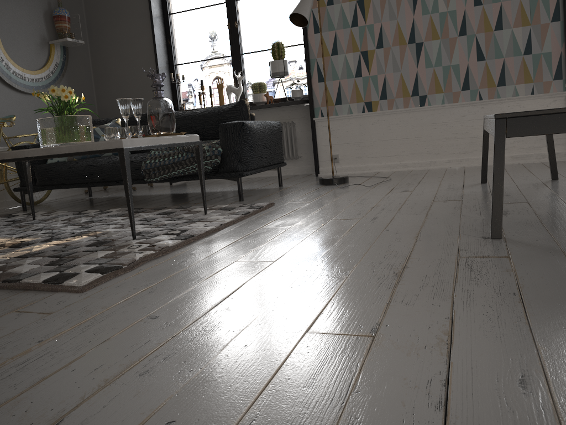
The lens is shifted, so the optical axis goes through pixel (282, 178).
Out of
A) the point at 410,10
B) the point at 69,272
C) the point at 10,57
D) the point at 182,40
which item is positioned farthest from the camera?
the point at 182,40

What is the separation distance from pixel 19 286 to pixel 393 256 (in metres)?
1.32

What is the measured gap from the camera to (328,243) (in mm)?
1999

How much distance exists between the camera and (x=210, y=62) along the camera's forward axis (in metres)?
39.6

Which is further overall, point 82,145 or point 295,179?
point 295,179

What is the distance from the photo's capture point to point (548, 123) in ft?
5.76

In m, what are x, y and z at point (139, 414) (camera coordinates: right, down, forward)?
(-0.25, 0.41, 0.84)

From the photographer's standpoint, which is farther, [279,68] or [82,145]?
[279,68]

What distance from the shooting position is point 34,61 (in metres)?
5.18

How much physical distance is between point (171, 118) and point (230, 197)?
1.14 meters

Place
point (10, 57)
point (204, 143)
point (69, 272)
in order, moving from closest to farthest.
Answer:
1. point (69, 272)
2. point (204, 143)
3. point (10, 57)

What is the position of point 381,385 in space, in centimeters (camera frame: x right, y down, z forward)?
(17, 36, 86)

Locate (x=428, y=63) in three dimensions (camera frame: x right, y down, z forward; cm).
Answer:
(136, -108, 458)

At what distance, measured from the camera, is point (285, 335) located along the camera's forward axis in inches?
43.8

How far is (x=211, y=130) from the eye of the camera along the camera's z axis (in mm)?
4166

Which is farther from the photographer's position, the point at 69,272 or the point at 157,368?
the point at 69,272

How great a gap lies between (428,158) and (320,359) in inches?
156

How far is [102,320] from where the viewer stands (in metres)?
1.34

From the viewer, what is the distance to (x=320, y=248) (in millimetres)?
1928

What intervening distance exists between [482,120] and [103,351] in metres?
4.13

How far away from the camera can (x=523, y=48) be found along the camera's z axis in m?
4.29

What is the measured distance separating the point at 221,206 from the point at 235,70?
2638 millimetres

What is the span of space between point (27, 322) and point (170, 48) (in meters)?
4.82
